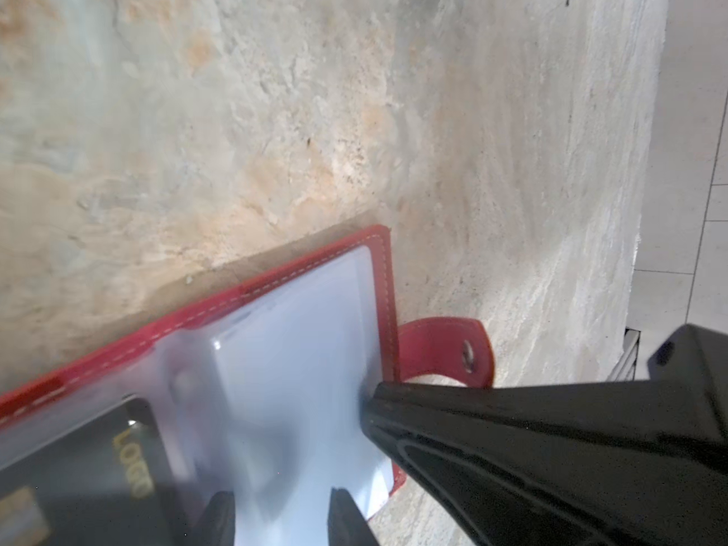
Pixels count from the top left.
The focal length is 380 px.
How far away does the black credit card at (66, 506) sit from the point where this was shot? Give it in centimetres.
About 5.8 centimetres

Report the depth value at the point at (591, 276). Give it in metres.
About 0.370 metres

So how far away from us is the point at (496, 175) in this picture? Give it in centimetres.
About 20.1 centimetres

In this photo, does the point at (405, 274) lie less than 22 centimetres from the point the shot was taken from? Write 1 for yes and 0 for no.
1

